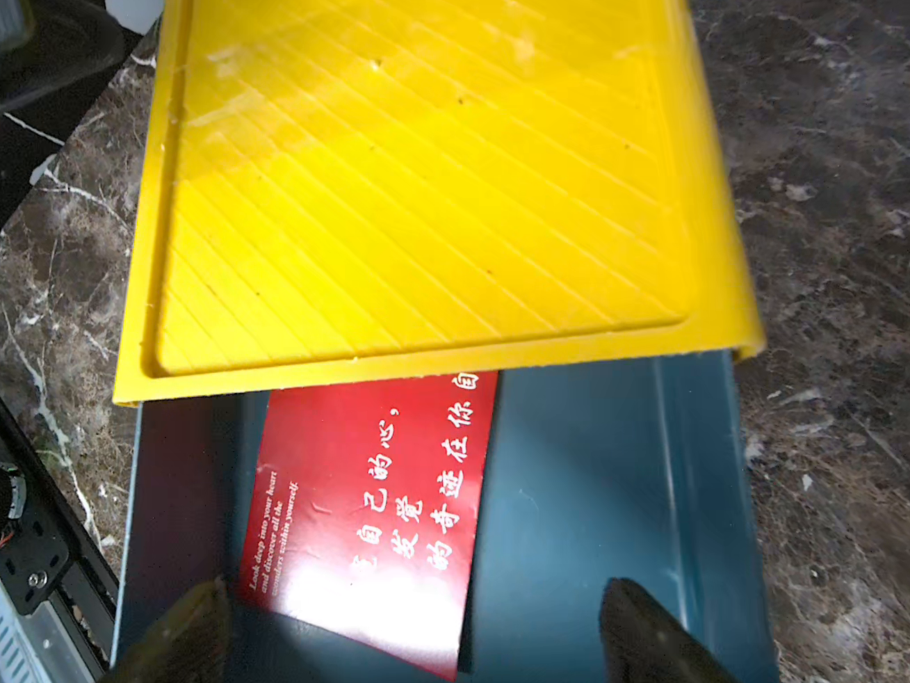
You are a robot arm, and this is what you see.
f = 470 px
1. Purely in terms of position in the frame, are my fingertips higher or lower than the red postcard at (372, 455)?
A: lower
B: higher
A
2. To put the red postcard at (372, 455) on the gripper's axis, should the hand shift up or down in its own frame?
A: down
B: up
A
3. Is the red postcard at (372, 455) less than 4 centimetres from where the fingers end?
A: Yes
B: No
B
